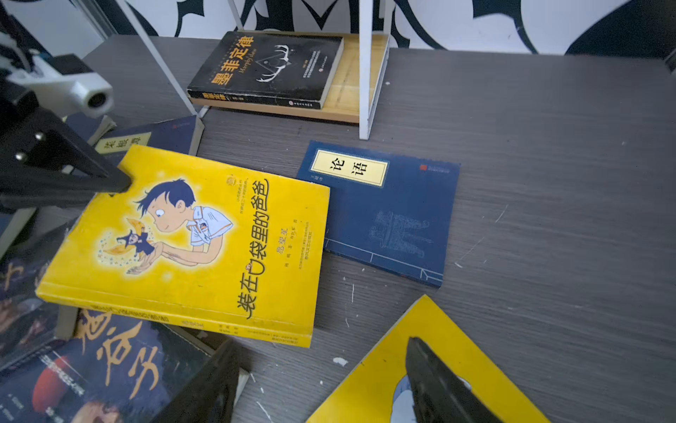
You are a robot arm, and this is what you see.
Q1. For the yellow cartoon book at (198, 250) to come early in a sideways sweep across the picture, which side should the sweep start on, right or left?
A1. left

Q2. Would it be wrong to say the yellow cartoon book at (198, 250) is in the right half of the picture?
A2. yes

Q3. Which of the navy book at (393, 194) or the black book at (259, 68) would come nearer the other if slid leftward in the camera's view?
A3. the navy book

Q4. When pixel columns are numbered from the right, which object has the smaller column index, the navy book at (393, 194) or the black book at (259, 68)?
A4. the navy book

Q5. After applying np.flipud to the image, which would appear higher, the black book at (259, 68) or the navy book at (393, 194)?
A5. the navy book

